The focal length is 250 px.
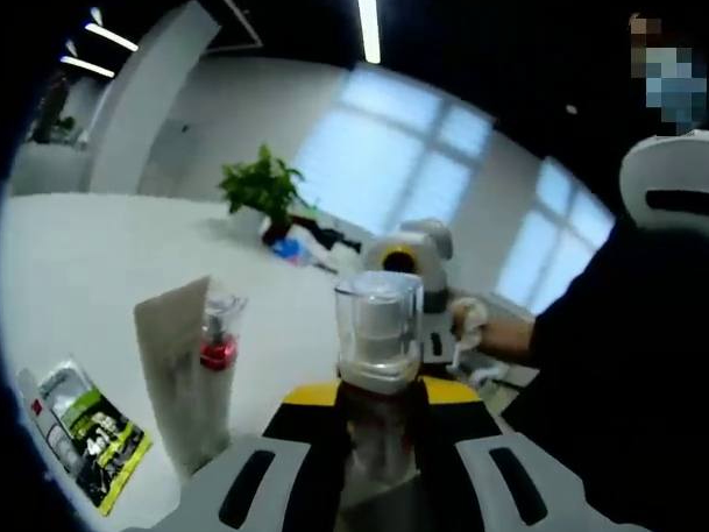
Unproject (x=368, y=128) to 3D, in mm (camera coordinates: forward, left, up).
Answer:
(2167, -116, 1353)

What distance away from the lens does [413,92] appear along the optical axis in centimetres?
208.3

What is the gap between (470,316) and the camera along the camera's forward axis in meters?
0.264

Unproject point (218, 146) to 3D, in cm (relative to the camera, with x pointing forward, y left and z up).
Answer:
(220.1, 152.6, 132.7)

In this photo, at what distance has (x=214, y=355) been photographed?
14.4 centimetres

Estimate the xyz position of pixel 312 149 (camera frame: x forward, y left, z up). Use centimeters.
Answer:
(221.2, 42.4, 113.8)

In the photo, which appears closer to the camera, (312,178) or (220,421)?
(220,421)

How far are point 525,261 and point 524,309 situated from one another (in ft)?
1.793

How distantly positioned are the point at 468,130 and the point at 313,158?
1.619 meters

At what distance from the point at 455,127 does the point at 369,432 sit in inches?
107.28

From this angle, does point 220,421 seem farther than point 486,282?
No

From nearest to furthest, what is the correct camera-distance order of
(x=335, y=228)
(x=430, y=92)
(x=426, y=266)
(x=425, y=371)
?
(x=425, y=371) < (x=426, y=266) < (x=335, y=228) < (x=430, y=92)

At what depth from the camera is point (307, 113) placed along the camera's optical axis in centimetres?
215.3

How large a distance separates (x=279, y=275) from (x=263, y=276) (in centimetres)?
7.3

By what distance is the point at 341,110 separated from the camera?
7.030ft

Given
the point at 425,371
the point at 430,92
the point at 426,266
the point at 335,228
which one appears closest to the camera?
the point at 425,371

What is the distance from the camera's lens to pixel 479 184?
2170 millimetres

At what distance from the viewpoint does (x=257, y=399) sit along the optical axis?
26.2 centimetres

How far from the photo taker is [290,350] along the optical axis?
39.8 centimetres

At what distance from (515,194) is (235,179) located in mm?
2547

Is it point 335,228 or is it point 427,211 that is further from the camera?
point 427,211

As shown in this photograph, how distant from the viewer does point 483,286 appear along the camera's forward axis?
7.490ft

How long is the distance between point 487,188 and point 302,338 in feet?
7.955
